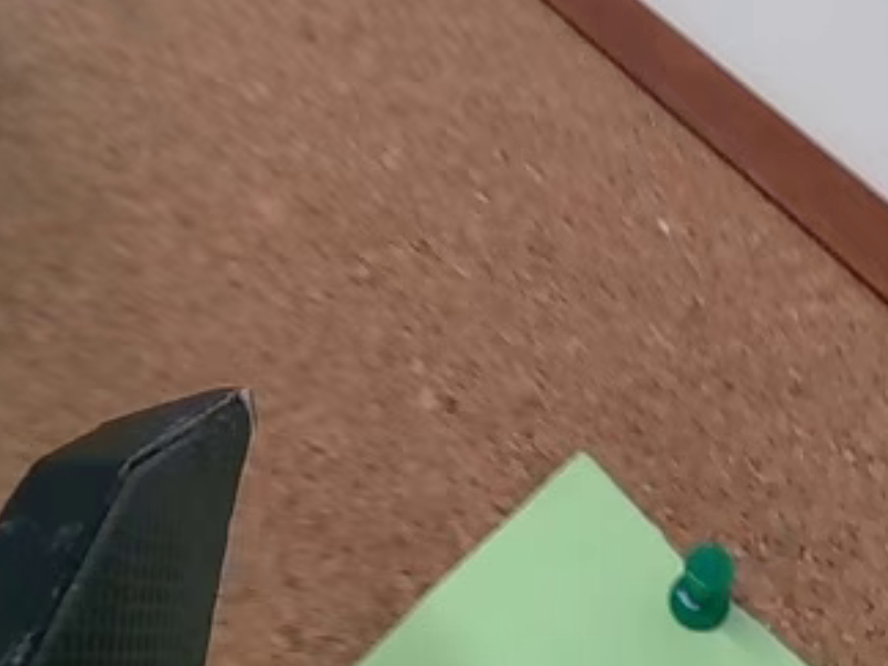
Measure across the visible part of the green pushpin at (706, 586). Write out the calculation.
Physical span ≈ 1.2 cm
Opposite edges: (686, 628), (725, 550)
Span in pixels = √((725 - 686)² + (628 - 550)²) = 87 px
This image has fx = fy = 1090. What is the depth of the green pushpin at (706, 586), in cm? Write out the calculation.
Depth = focal length × physical span / span in pixels = 1090 × 1.2 / 87 = 15.0 cm
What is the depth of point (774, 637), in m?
0.150
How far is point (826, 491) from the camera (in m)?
0.165
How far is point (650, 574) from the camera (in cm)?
15.5
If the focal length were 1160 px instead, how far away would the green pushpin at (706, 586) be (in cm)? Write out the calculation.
Depth = focal length × physical span / span in pixels = 1160 × 1.2 / 87 = 16.0 cm
